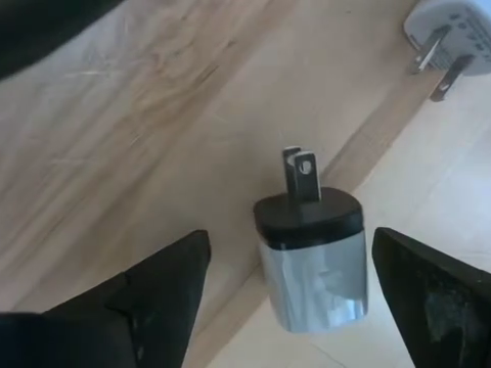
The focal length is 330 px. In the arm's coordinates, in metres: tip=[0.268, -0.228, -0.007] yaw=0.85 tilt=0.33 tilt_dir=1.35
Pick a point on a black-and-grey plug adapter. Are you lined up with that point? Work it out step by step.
Black-and-grey plug adapter: at (310, 250)
Spot straight below the gripper: (293, 245)
Offset right in the image: about -0.005 m, ignoring height (the point only appears right of the landing spot because of the viewpoint)
Offset up in the image: about 0.007 m
Image right, in the arm's axes = (cos(yaw), sin(yaw)) = (cos(0.85), sin(0.85)) = (0.660, 0.751)
Image up, in the arm's axes = (-sin(yaw), cos(yaw)) = (-0.751, 0.660)
Move = offset right * image right + offset up * image up = -0.005 * (0.660, 0.751) + 0.007 * (-0.751, 0.660) = (-0.009, 0.001) m
New position = tip + move = (0.268, -0.228) + (-0.009, 0.001) = (0.259, -0.227) m
Distance to move = sqrt((-0.009)^2 + 0.001^2) = 0.009 m
Lined up (within 0.02 m)? 0.009 < 0.02, so yes
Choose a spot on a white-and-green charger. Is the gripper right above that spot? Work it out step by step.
White-and-green charger: at (477, 30)
Spot straight below the gripper: (293, 245)
Offset right in the image: about 0.049 m
Offset up in the image: about 0.066 m
Image right, in the arm's axes = (cos(yaw), sin(yaw)) = (cos(0.85), sin(0.85)) = (0.660, 0.751)
Image up, in the arm's axes = (-sin(yaw), cos(yaw)) = (-0.751, 0.660)
Move = offset right * image right + offset up * image up = 0.049 * (0.660, 0.751) + 0.066 * (-0.751, 0.660) = (-0.017, 0.080) m
New position = tip + move = (0.268, -0.228) + (-0.017, 0.080) = (0.251, -0.148) m
Distance to move = sqrt((-0.017)^2 + 0.080^2) = 0.082 m
Lined up (within 0.02 m)? 0.082 >= 0.02, so no
